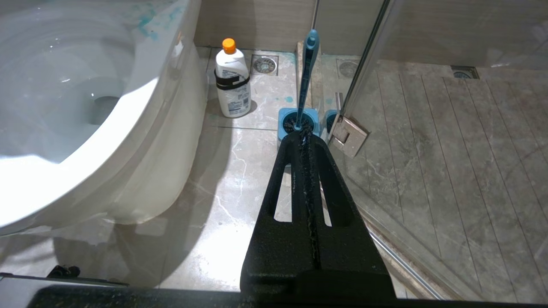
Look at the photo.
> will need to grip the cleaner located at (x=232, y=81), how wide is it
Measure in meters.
0.089 meters
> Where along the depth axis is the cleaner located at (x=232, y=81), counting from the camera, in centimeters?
71.2 centimeters
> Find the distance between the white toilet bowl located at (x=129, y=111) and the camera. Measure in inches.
15.2 inches
